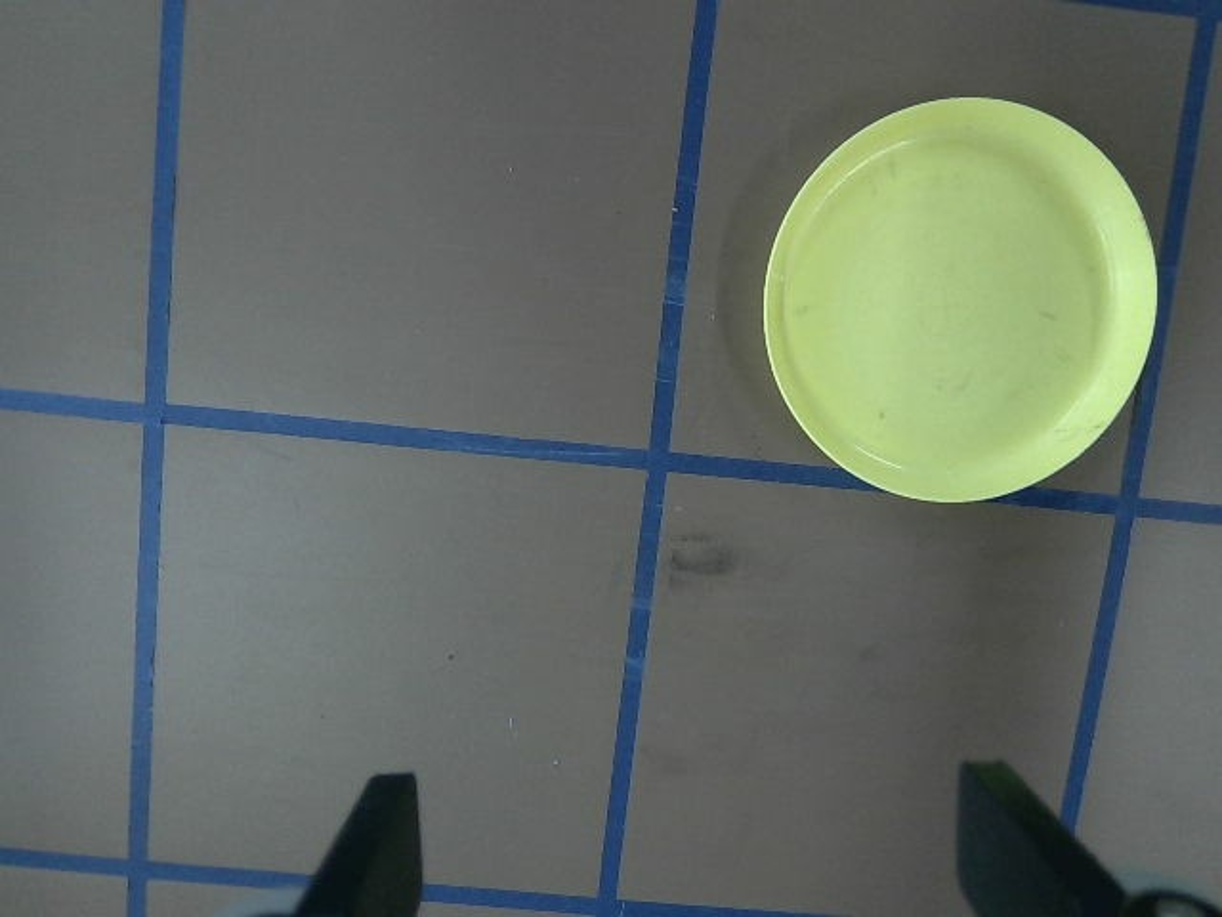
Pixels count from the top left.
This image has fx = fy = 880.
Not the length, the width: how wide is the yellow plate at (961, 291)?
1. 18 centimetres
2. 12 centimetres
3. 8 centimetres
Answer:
1
